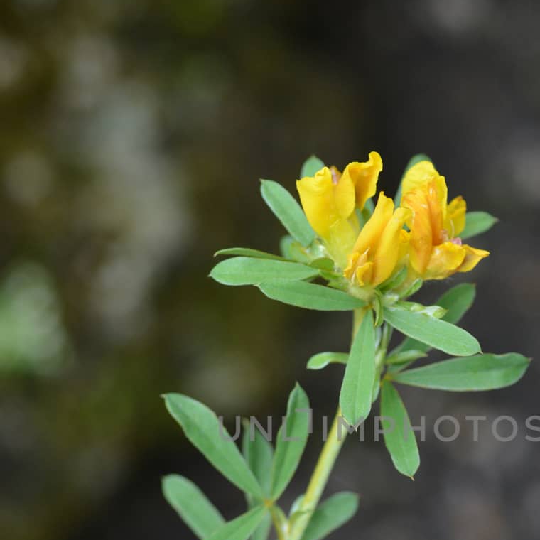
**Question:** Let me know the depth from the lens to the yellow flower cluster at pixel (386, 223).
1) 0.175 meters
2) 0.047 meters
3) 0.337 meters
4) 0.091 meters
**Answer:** 1) 0.175 meters

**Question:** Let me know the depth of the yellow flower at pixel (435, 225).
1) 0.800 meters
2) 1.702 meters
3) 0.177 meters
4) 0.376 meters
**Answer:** 3) 0.177 meters

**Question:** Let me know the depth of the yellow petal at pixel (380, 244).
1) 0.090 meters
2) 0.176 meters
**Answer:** 2) 0.176 meters

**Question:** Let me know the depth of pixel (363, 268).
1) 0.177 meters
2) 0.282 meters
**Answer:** 1) 0.177 meters

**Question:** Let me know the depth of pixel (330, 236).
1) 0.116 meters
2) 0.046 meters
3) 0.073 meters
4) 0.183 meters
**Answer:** 4) 0.183 meters

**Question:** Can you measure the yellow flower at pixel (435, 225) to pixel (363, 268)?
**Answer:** 0.010 meters

